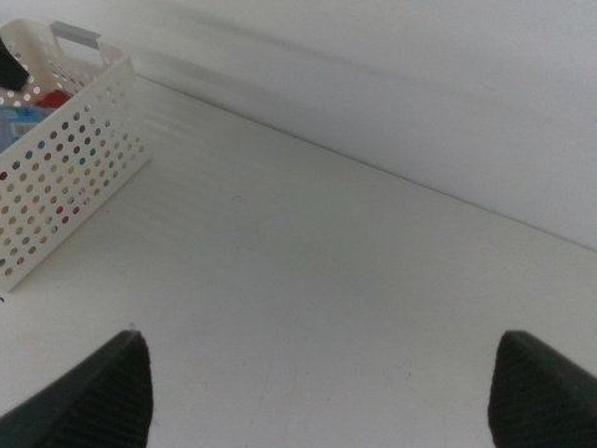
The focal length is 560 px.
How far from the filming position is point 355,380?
0.481 metres

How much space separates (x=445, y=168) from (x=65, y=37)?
440 millimetres

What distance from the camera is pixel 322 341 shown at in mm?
506

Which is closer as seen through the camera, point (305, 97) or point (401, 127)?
point (401, 127)

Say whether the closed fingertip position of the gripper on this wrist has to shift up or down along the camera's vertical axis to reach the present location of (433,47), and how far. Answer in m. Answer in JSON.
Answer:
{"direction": "up", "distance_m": 0.188}

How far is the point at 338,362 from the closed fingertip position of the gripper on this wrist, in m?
0.385

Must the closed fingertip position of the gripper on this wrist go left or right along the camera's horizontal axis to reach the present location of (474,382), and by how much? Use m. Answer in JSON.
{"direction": "right", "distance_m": 0.143}

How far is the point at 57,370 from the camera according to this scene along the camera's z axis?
0.497m

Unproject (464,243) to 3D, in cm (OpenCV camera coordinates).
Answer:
(16.7, 1.9, 57.2)

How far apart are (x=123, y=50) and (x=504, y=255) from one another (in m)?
0.437

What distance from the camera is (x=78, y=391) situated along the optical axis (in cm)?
8.9

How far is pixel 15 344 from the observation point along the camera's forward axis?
517mm

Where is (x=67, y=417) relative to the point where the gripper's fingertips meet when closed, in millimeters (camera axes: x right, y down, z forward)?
(-38, -4, -37)

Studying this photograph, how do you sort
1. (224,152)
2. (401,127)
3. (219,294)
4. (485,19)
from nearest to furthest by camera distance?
(485,19)
(219,294)
(401,127)
(224,152)

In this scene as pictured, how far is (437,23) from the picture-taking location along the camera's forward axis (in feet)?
1.587

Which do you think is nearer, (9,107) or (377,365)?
(377,365)

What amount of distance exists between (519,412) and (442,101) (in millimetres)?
467

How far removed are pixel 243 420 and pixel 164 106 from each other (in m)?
0.448

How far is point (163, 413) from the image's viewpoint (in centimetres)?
46.7

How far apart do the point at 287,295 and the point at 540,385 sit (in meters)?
0.447

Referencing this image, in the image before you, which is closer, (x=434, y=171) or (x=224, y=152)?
(x=434, y=171)

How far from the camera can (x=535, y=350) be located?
0.345ft

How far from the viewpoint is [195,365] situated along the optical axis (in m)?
0.495

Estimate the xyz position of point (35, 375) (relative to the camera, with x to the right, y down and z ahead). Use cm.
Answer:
(-23.4, 13.4, 49.5)

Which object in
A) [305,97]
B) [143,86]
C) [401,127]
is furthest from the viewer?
[143,86]

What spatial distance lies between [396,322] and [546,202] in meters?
0.191

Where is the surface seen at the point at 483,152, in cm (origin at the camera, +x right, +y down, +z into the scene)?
(17.9, -6.9, 55.3)
